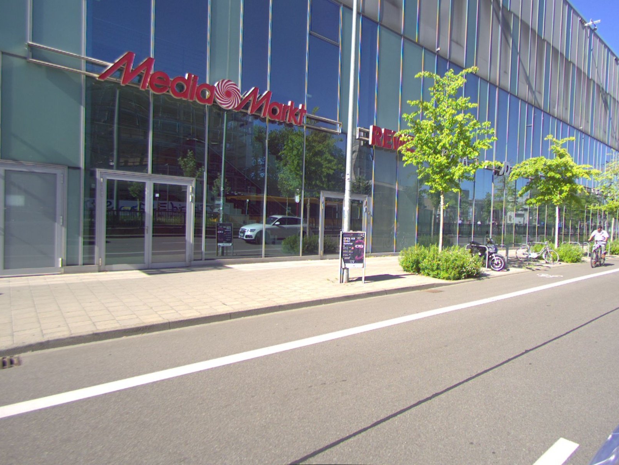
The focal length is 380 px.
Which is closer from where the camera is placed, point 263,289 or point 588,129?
point 263,289

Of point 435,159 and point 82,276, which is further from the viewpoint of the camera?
point 435,159

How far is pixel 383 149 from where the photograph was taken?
1585 centimetres

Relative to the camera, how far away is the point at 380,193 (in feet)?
52.2

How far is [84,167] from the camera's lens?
30.6 ft

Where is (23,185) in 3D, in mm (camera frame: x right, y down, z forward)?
(-6251, -991, 8715)

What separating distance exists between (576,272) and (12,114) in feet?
55.3

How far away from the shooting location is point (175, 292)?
25.1 ft

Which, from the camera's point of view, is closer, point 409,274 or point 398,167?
point 409,274

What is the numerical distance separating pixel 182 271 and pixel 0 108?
5.01 metres

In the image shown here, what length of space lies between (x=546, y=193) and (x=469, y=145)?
10.2 metres

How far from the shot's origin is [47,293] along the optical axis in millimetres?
7262

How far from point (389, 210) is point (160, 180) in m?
9.34

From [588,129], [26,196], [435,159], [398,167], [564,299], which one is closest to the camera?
[564,299]

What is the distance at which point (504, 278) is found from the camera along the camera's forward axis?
1165 cm

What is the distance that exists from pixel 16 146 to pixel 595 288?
1435 cm

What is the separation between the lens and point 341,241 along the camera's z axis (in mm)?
9463

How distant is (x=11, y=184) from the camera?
28.2 ft

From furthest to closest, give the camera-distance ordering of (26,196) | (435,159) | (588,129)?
(588,129), (435,159), (26,196)

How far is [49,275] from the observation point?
8.86 m

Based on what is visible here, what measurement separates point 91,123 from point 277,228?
14.1 m

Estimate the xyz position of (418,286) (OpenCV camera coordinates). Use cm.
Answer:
(281, 133, 977)

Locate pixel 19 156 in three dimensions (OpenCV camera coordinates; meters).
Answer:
(-6.30, -1.59, 8.65)
